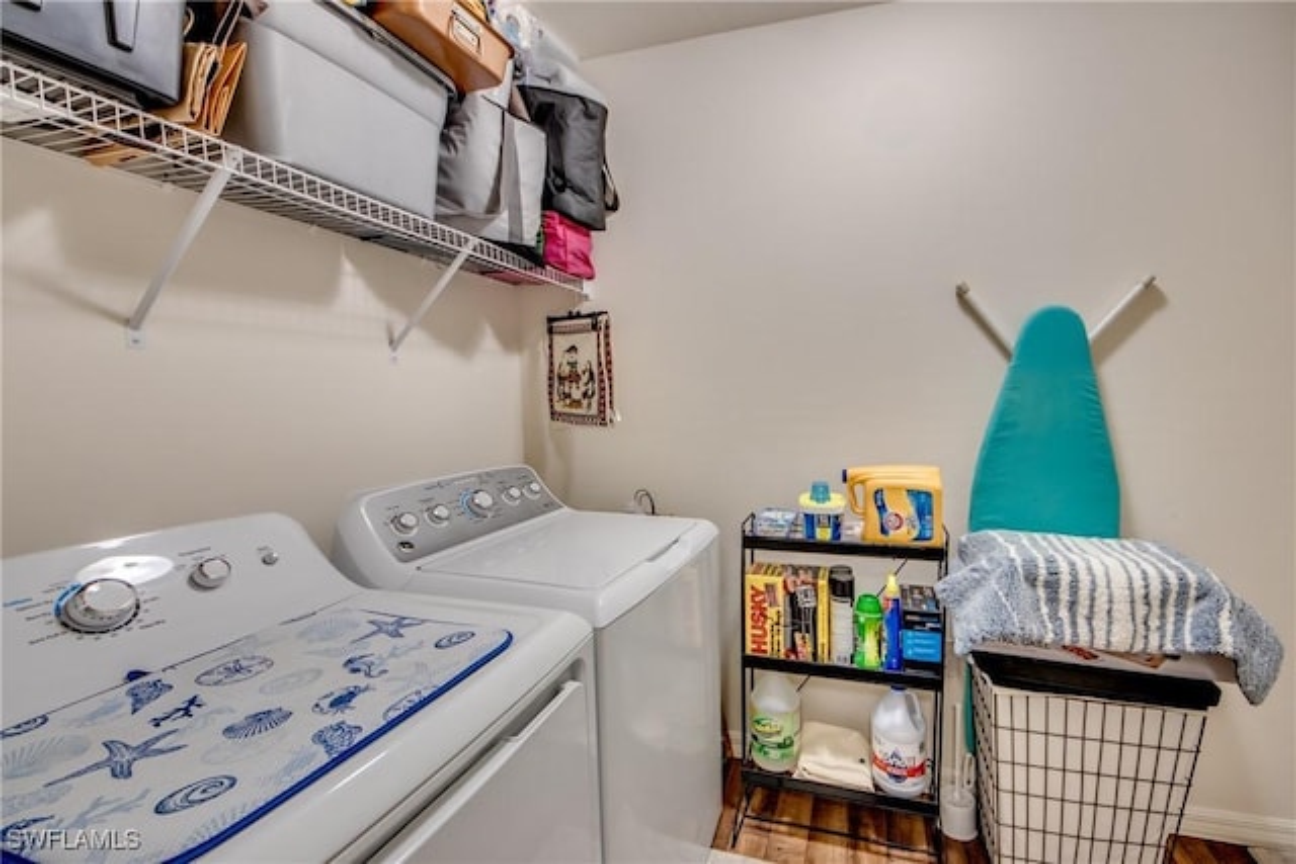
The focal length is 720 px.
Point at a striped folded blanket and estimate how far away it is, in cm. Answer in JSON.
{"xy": [1102, 599], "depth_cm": 131.5}
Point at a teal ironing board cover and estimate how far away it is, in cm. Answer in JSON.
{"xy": [1045, 444], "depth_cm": 157.9}
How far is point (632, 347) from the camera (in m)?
1.992
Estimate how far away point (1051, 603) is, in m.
1.338
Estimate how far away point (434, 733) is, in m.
0.814
